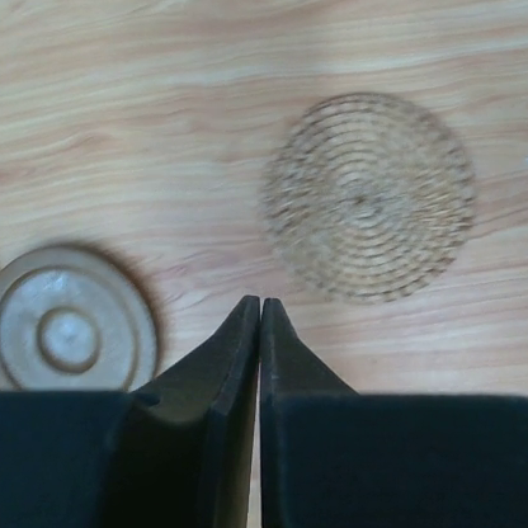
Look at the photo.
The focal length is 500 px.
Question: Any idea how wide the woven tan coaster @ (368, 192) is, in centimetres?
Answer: ~10 centimetres

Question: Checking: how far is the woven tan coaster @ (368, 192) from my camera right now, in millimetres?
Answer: ~251 millimetres

